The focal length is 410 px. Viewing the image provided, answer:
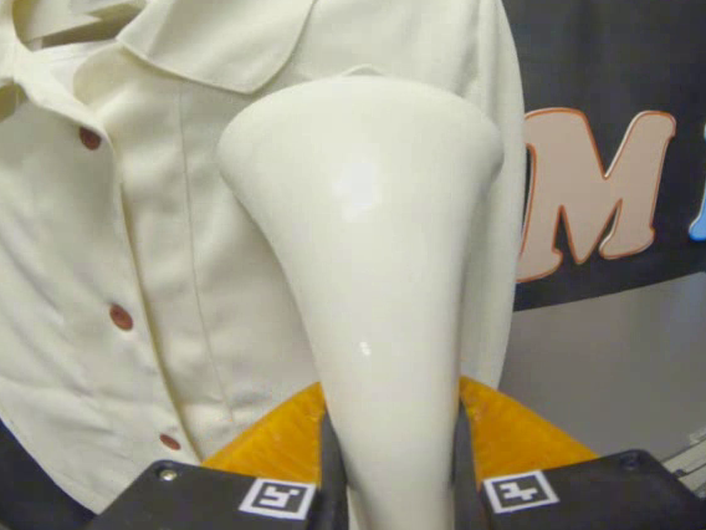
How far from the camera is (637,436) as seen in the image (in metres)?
0.260

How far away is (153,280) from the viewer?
0.176m

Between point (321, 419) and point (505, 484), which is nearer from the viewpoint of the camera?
point (505, 484)

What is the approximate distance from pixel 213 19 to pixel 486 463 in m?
0.200

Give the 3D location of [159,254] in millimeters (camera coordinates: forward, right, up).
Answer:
(171, -88, 3)

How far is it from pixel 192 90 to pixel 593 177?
60.6 cm

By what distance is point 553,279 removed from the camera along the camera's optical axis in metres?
0.634

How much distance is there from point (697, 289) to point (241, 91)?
2.264ft

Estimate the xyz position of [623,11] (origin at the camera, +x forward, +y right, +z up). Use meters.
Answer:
(0.427, 0.437, 0.463)

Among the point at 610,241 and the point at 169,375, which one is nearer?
the point at 169,375

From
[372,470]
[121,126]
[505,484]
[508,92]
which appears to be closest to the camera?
[505,484]

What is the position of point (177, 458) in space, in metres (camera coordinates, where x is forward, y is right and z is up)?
(0.212, -0.113, -0.143)

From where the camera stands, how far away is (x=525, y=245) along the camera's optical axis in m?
0.593

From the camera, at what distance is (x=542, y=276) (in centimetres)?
62.9

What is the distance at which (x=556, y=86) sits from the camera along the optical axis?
1.589 ft

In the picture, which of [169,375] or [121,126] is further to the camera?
[169,375]

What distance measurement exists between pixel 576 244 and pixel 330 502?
2.149ft

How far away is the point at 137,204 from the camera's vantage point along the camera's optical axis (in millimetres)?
163

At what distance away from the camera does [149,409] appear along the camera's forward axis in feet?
0.661

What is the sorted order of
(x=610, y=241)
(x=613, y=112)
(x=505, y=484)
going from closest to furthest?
(x=505, y=484)
(x=613, y=112)
(x=610, y=241)

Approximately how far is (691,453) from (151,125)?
45.5 centimetres

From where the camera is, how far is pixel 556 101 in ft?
1.620

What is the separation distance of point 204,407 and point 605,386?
359 millimetres
